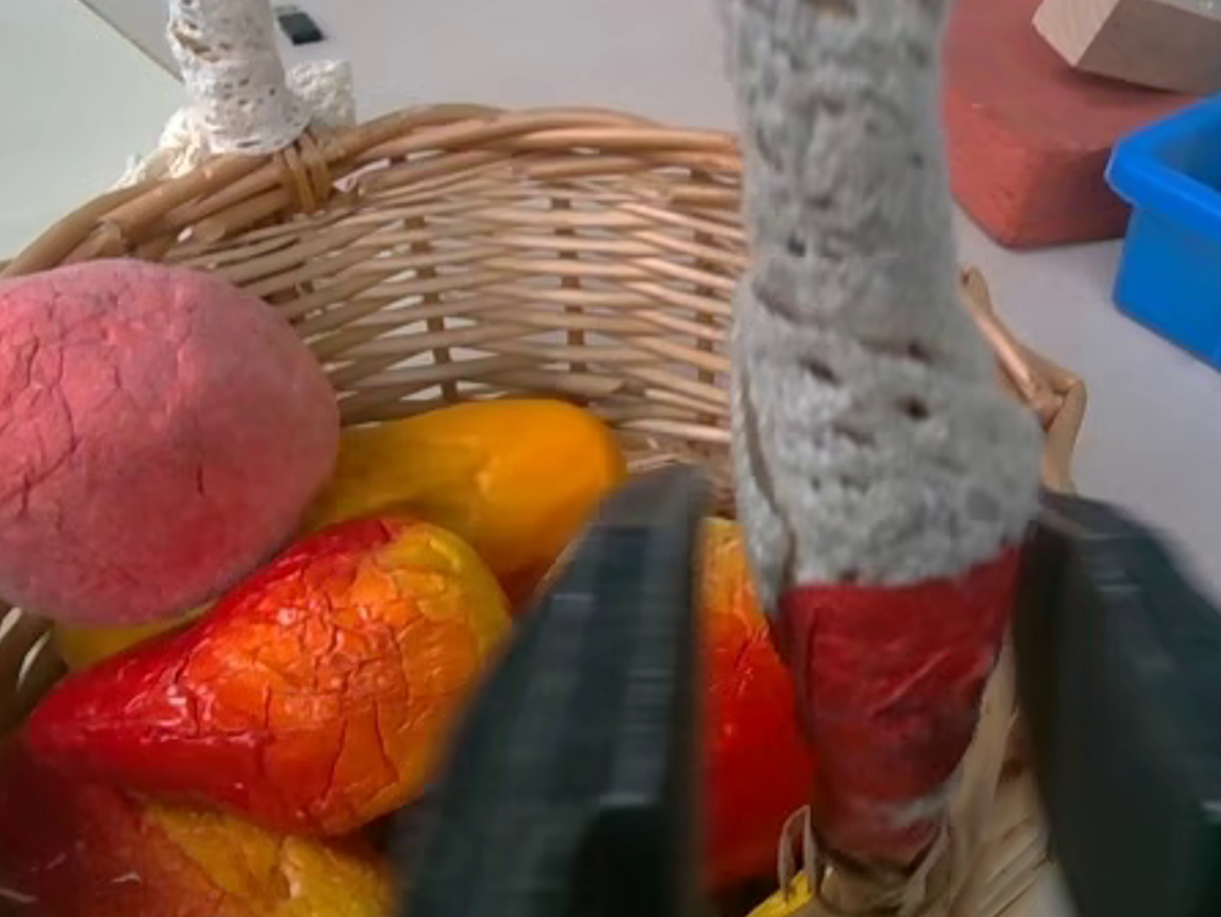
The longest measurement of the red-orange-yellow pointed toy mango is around 2.3 inches.
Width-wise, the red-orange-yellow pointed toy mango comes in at 1.6 inches.
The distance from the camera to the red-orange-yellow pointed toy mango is 6.1 inches.
